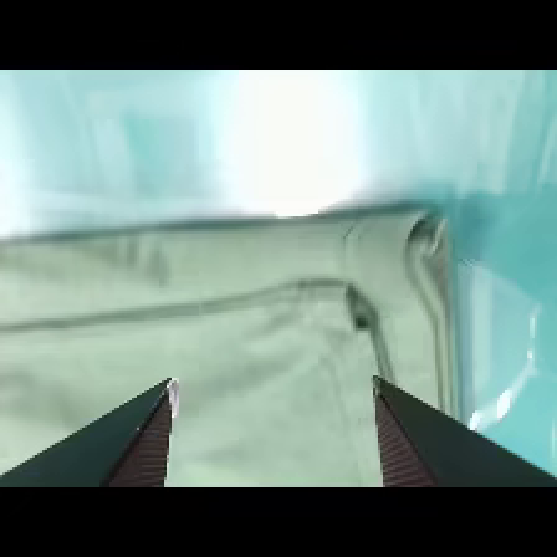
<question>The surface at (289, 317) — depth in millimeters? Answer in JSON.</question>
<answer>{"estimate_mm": 266}</answer>
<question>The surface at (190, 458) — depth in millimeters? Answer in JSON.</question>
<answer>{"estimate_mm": 325}</answer>
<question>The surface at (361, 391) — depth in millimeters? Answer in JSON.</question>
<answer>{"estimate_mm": 263}</answer>
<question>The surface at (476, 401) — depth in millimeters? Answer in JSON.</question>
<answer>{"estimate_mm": 244}</answer>
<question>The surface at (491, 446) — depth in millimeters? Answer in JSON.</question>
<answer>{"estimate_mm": 124}</answer>
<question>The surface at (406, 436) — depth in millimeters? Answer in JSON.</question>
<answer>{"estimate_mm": 144}</answer>
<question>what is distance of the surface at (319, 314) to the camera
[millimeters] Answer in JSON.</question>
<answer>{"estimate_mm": 259}</answer>
